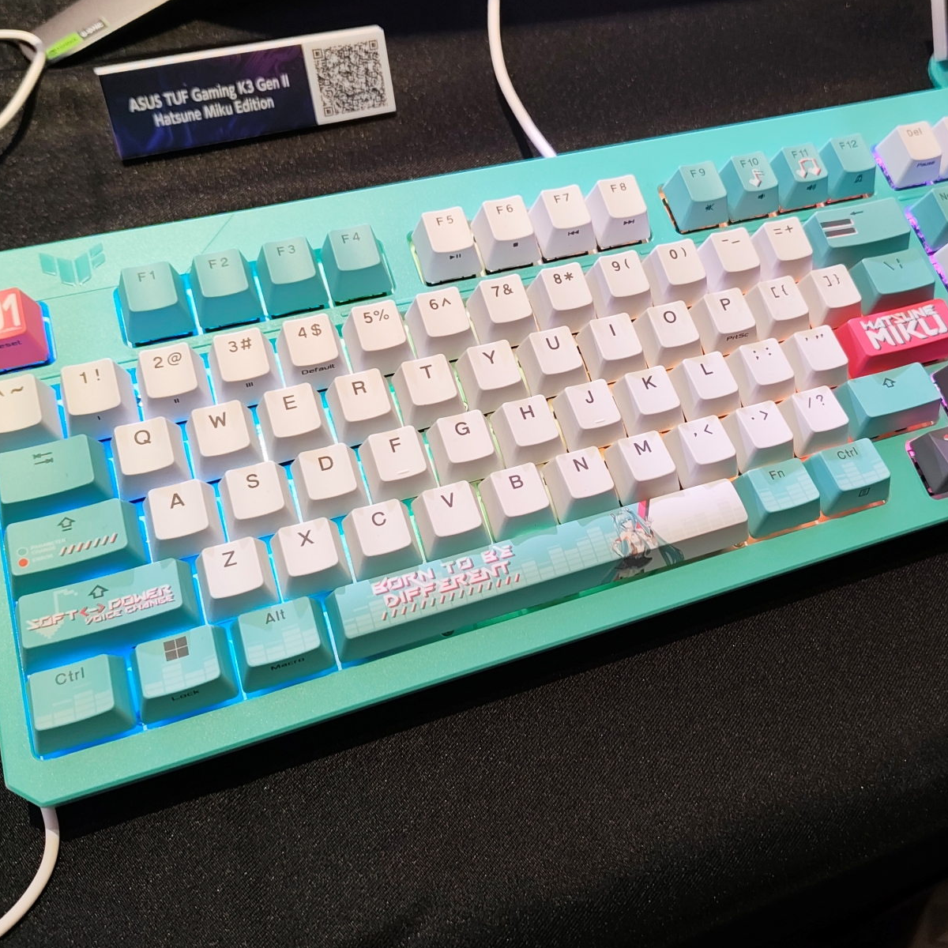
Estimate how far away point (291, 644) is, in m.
0.26
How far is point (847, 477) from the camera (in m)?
0.31
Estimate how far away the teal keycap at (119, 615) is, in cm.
25.8
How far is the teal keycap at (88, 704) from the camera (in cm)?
24.8
